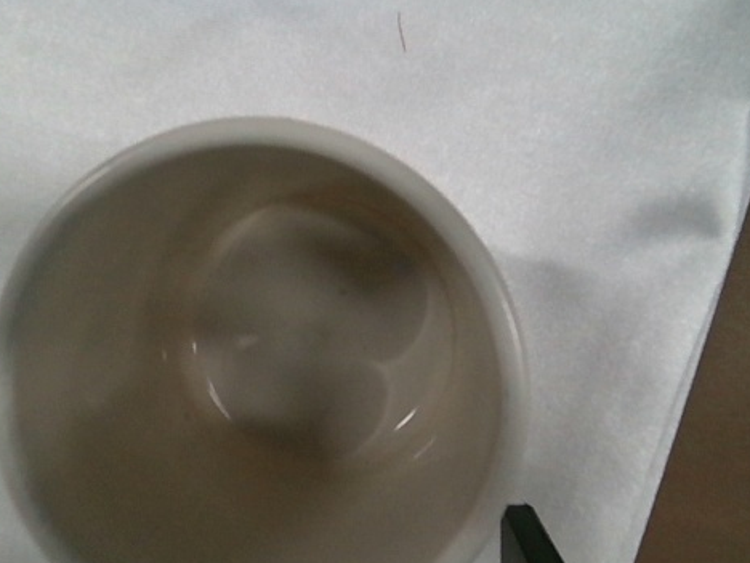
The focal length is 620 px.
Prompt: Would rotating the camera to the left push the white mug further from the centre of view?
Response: no

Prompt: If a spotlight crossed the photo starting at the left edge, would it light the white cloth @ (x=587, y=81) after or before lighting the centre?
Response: after

